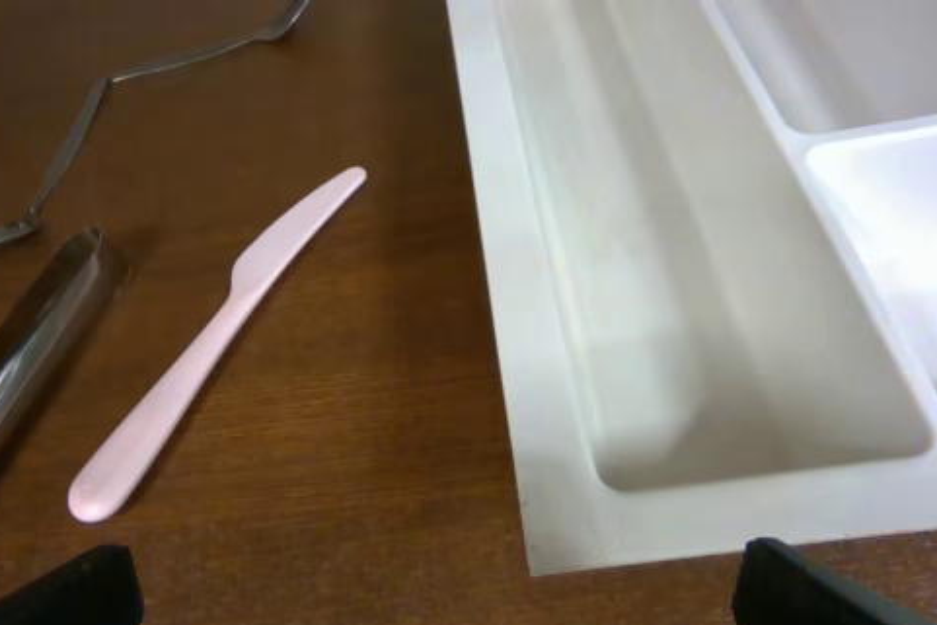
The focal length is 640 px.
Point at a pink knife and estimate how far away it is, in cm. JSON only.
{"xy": [110, 477], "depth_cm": 21.7}
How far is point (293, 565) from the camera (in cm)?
19.5
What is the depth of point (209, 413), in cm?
22.8
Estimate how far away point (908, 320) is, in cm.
20.5
